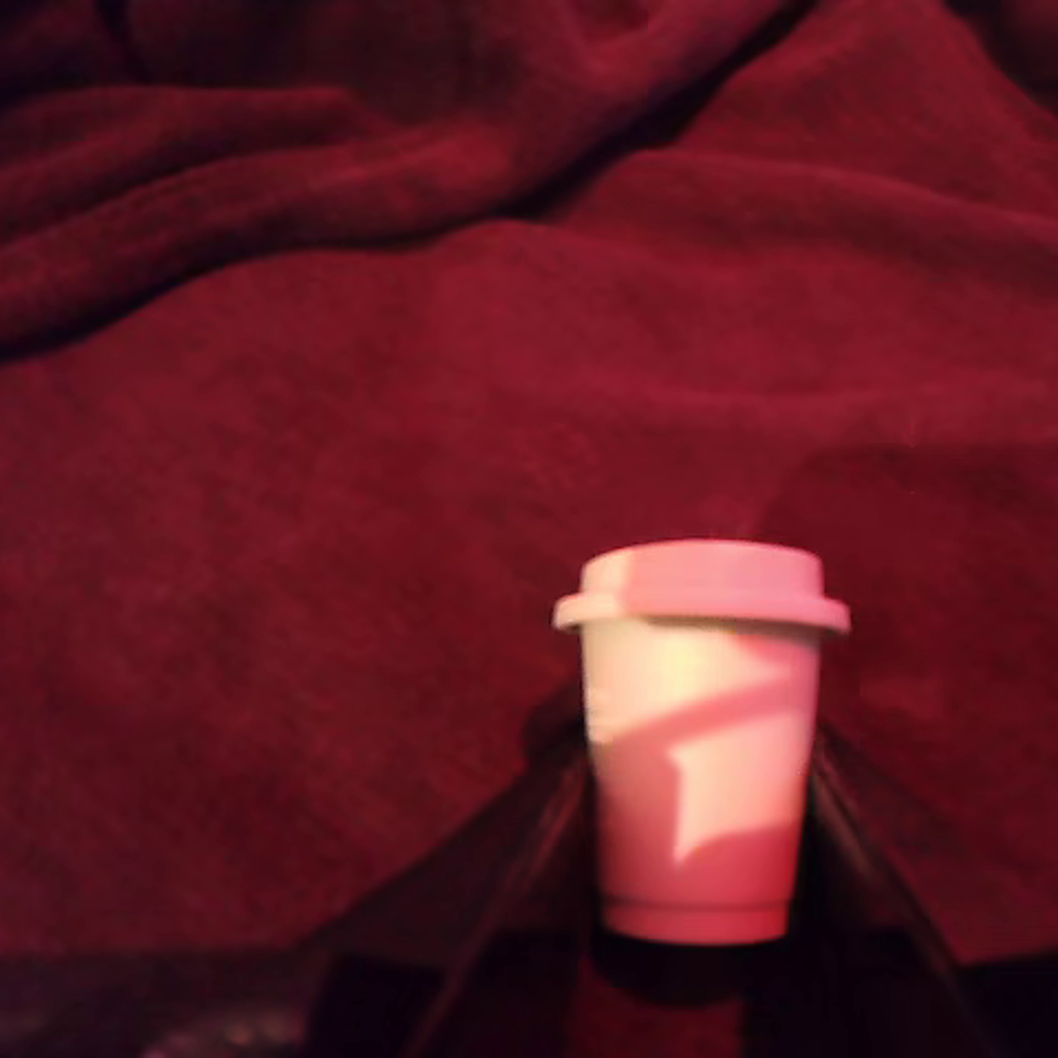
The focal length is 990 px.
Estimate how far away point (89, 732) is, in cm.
13.7
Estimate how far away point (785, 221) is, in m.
0.201
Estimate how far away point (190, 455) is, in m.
0.166
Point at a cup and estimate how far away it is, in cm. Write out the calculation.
Pixel: (699, 629)
Edges: (700, 541), (700, 944)
Apparent size = 944 − 541 = 403 px
True size ≈ 4.2 cm
Distance from the camera = focal length × true size ÷ apparent size = 990 × 4.2 ÷ 403 = 10.3 cm
